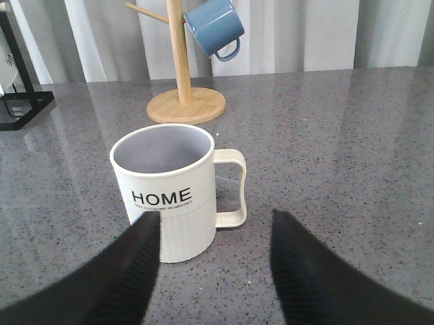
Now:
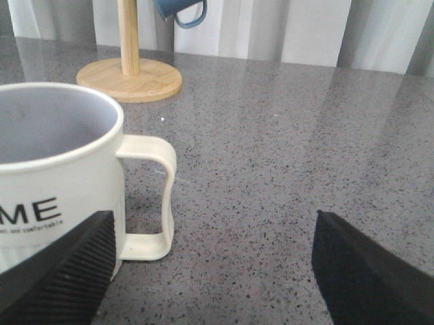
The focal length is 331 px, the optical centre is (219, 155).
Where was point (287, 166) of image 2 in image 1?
[318, 158]
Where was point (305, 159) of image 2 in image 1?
[331, 151]
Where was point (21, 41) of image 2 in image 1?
[93, 85]
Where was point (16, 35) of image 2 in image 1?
[88, 81]
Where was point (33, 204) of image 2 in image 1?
[179, 192]
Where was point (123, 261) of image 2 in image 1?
[216, 229]
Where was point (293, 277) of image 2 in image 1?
[329, 231]
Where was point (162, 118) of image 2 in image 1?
[217, 134]
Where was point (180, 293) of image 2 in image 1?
[256, 245]
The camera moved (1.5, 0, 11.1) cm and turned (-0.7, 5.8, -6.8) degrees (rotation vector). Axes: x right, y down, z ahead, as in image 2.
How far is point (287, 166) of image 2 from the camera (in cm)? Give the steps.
In image 1: (318, 158)
Lens distortion: small
Corrected for the turn = (318, 158) rotated by (0.7, -5.8, 6.8) degrees = (282, 163)
Disparity in x = 282 − 287 = -5 px, too small to triangulate
Depth by eye ≈ 30.8 cm
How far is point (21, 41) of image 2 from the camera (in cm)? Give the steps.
In image 1: (93, 85)
Lens distortion: small
Corrected for the turn = (93, 85) rotated by (0.7, -5.8, 6.8) degrees = (63, 60)
Disparity in x = 63 − 21 = 42 px
Pixels from centre = 63 − 219 = -156 px
Depth = (focal length × move right − pixels from centre × move ahead) ÷ disparity = (331 × 1.5 − (-156) × 11.1) ÷ 42 = (496.5 − (-1731.6)) ÷ 42 = 2228.1 ÷ 42 = 53.0 cm
